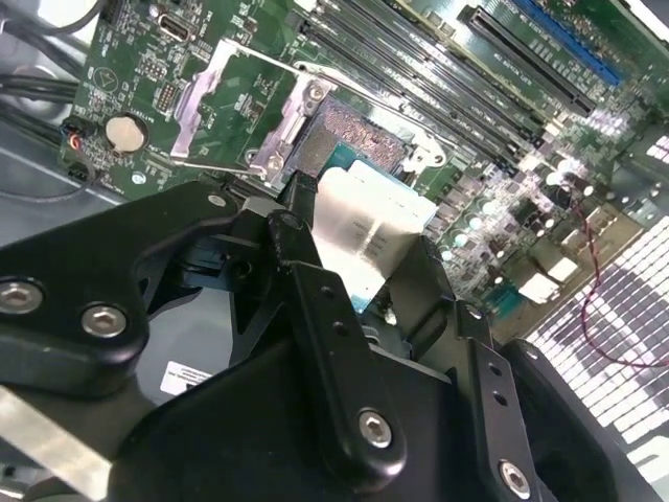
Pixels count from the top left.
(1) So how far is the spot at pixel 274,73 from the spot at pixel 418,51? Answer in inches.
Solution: 3.0
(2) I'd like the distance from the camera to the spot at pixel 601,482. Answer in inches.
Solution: 3.3
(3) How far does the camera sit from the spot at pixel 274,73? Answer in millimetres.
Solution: 219
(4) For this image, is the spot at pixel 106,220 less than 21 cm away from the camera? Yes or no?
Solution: Yes
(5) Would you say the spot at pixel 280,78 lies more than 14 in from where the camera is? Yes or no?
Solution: No
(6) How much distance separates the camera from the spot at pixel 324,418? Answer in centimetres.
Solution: 6.5
